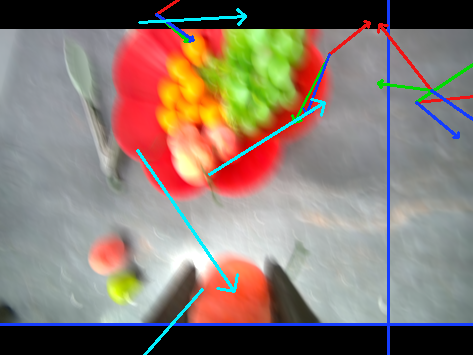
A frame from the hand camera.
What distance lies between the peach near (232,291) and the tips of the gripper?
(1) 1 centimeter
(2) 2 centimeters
2
